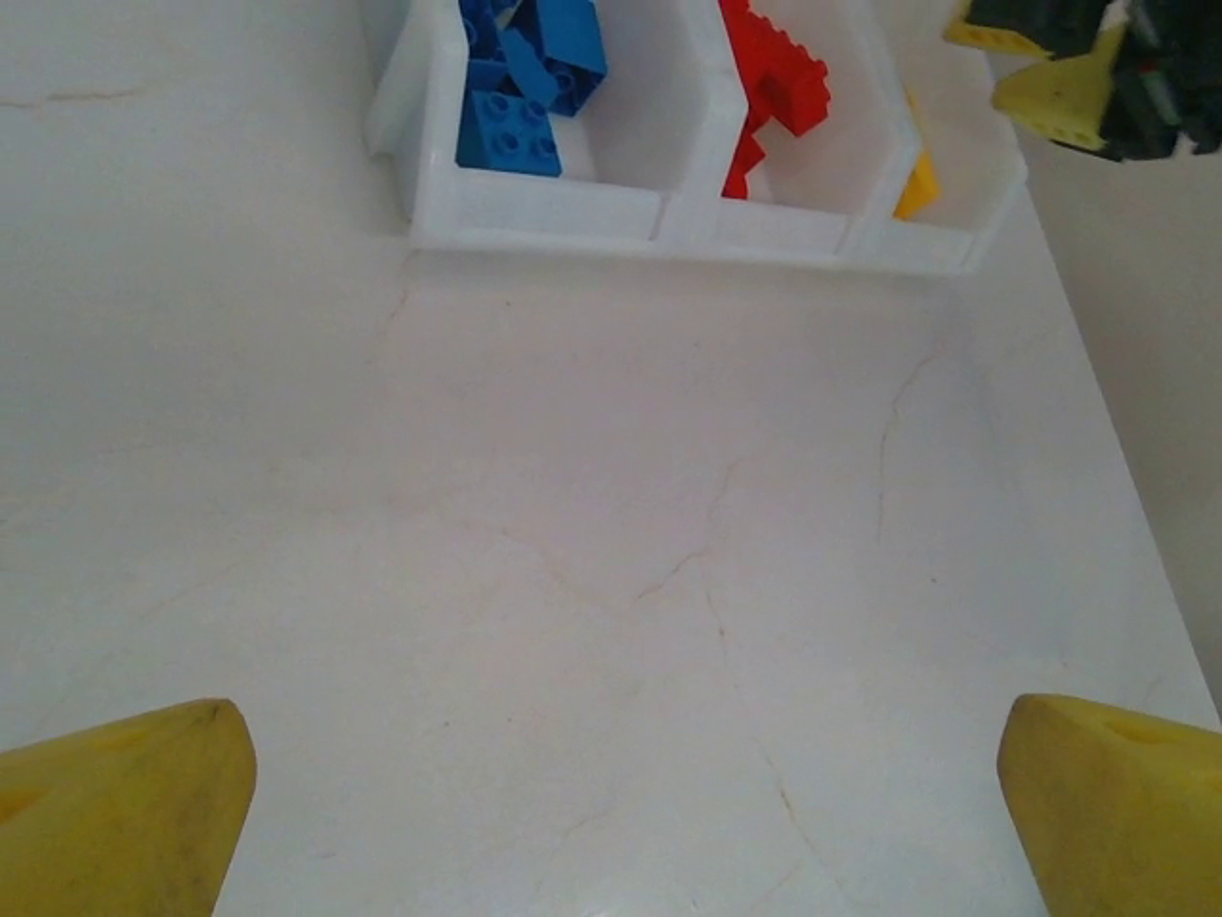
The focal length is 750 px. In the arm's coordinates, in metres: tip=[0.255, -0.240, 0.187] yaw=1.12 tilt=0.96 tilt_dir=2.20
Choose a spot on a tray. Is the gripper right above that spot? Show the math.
Tray: at (573, 209)
Where the gripper would land: (311, 740)
Gap right in the picture: about 0.062 m
Gap up in the picture: about 0.191 m
Picture right, in the arm's axes = (cos(yaw), sin(yaw)) = (cos(1.12), sin(1.12)) = (0.436, 0.900)
Picture up, in the arm's axes = (-sin(yaw), cos(yaw)) = (-0.900, 0.436)
Move = gap right * picture right + gap up * picture up = 0.062 * (0.436, 0.900) + 0.191 * (-0.900, 0.436) = (-0.145, 0.139) m
Target = tip + move = (0.255, -0.240) + (-0.145, 0.139) = (0.110, -0.101) m
Distance to move = sqrt((-0.145)^2 + 0.139^2) = 0.201 m
Lined up (within 0.02 m)? 0.201 >= 0.02, so no
